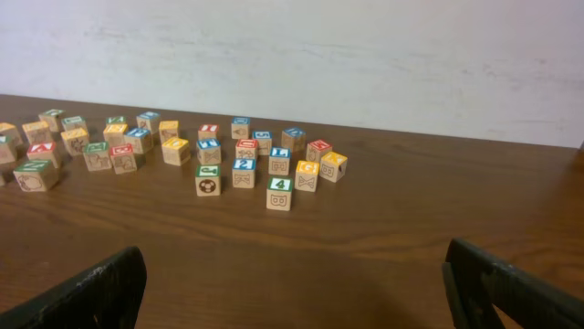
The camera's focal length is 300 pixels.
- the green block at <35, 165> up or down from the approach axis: Down.
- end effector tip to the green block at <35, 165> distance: 16.7 in.
